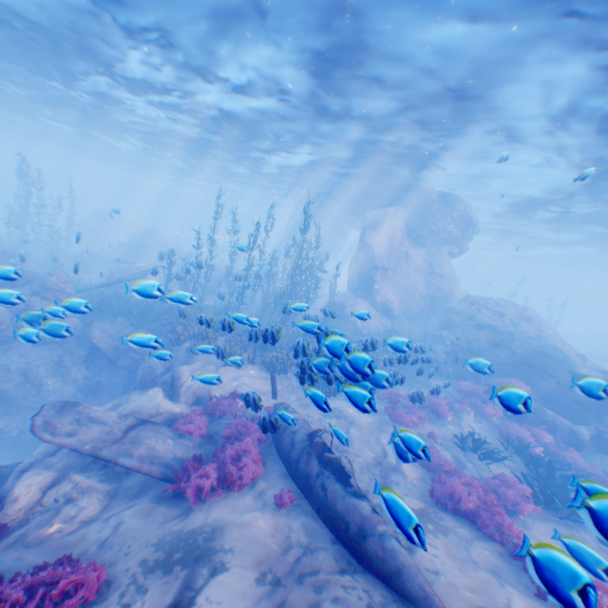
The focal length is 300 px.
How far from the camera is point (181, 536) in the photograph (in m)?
5.45

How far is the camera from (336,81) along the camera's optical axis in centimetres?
1231

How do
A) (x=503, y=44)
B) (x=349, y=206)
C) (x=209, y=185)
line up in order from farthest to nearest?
(x=209, y=185) → (x=349, y=206) → (x=503, y=44)

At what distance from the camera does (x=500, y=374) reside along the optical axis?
632 inches

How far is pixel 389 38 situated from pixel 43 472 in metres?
15.0

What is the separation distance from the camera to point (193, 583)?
14.5ft

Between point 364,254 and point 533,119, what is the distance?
476 inches

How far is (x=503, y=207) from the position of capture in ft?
80.6

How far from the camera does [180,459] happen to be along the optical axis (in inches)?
293

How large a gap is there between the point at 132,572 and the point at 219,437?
4.44m

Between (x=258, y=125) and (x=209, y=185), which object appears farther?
(x=209, y=185)

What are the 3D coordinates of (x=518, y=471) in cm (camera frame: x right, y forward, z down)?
(762, 1082, 597)

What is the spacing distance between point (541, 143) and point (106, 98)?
25.4 meters

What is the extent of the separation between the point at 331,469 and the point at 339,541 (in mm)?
1457

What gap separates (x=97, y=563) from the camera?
14.8 ft

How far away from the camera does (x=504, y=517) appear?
23.2 ft

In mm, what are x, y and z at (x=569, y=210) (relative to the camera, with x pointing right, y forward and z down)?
(18915, 21656, -6666)

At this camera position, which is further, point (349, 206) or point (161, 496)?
point (349, 206)

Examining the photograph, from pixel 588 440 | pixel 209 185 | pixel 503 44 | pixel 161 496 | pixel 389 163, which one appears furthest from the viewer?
pixel 209 185

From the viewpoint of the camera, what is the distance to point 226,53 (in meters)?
12.1

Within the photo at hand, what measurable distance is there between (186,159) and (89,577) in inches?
1436

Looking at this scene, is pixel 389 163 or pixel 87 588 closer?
pixel 87 588

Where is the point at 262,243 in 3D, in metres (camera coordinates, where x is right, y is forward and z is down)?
(-2.74, 20.12, -3.99)
